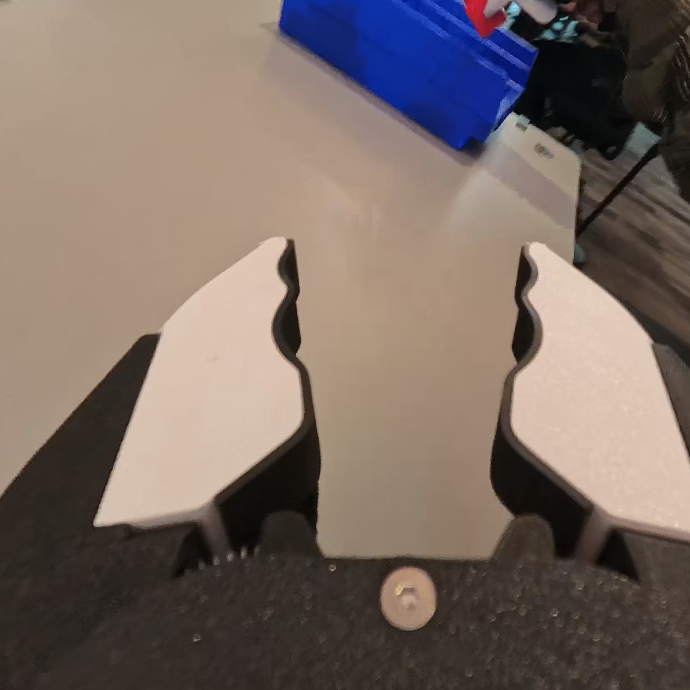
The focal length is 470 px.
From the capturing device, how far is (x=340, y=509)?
23.4 cm

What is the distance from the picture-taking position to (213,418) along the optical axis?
7.9cm

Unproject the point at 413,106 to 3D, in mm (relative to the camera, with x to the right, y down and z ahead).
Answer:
(83, -278, 498)

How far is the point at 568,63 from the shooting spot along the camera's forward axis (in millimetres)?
1589

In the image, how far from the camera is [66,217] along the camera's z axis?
0.907 ft

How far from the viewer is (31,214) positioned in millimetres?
269

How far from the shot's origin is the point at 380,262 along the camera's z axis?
1.136ft

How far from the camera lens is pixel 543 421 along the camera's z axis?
0.238 ft

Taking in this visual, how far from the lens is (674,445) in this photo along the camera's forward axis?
2.64 inches

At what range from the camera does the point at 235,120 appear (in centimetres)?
38.7

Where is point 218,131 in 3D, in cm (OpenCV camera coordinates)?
(-9.7, -17.4, 37.0)

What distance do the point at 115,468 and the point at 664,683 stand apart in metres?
0.07

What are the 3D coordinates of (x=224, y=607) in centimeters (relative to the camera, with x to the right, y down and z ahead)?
(-1.1, 2.6, 5.5)
